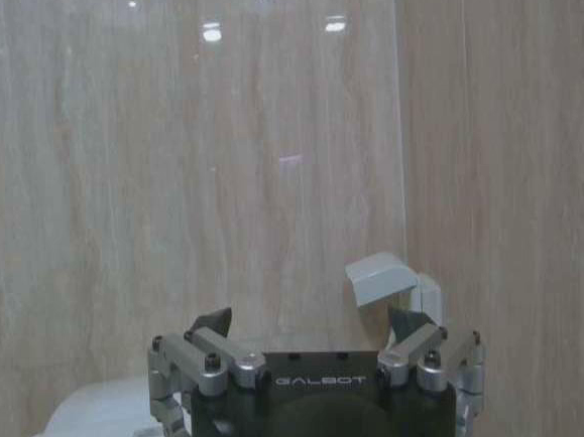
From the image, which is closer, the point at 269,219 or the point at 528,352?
the point at 528,352

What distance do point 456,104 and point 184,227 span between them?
53.6cm

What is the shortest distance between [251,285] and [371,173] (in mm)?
313

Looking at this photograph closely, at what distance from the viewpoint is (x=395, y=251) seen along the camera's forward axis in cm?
70.7

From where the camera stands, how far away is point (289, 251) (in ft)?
2.302

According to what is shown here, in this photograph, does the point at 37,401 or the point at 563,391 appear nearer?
the point at 563,391

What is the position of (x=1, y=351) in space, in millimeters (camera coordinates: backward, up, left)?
(-694, -210, 607)

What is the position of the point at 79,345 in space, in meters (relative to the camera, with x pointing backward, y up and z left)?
(-0.698, -0.202, 0.450)

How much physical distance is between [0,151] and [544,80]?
0.923 m

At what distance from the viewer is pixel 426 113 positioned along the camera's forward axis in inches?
23.01

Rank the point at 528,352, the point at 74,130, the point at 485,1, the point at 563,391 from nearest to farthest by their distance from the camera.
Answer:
the point at 563,391, the point at 528,352, the point at 485,1, the point at 74,130

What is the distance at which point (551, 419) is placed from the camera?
0.349 metres

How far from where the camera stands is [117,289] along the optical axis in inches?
27.36

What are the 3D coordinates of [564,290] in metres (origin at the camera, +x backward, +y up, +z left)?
(-0.320, -0.054, -0.272)

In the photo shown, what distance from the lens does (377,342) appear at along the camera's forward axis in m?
0.721

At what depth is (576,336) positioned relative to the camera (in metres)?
0.311

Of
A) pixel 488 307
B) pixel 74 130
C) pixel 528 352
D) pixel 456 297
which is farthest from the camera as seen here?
pixel 74 130

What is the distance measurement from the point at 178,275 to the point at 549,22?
2.193ft

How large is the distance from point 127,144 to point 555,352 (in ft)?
2.426

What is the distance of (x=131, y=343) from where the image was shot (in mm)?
702

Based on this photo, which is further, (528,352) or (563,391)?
(528,352)

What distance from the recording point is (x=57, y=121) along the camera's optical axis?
2.217 feet

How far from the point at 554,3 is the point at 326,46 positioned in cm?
43.1
